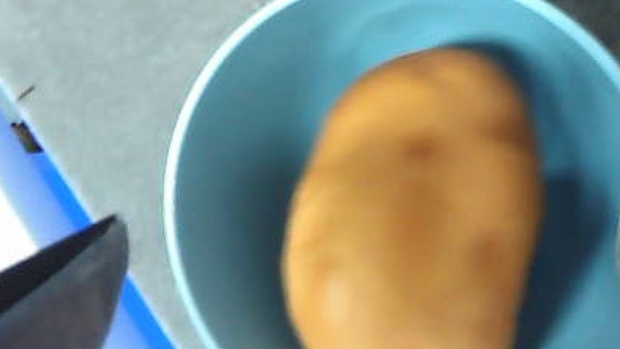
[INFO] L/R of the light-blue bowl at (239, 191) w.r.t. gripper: Left
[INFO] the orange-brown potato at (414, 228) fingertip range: 0.7 inches
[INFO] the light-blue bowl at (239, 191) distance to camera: 7.6 inches
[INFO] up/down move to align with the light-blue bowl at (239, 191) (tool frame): Down 0.8 inches
